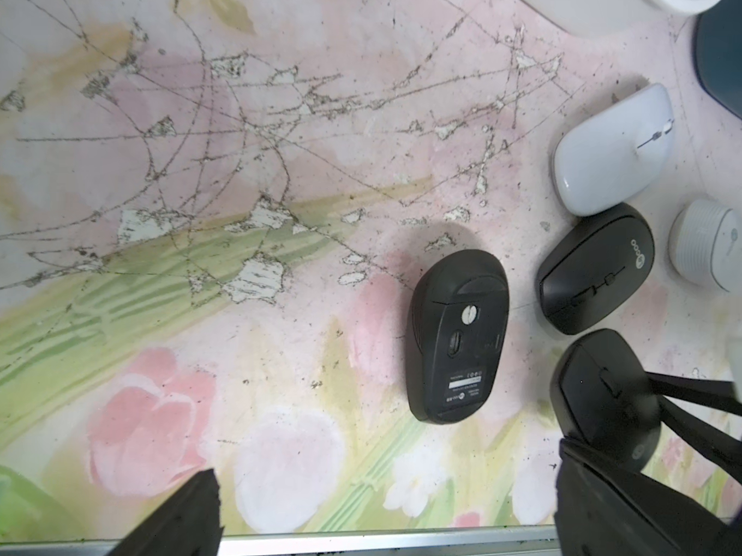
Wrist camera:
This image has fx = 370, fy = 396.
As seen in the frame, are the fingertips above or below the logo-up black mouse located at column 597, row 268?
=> Below
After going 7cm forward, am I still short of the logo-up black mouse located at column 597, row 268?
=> Yes
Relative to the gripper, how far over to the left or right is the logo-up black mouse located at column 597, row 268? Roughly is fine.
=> Right 13cm
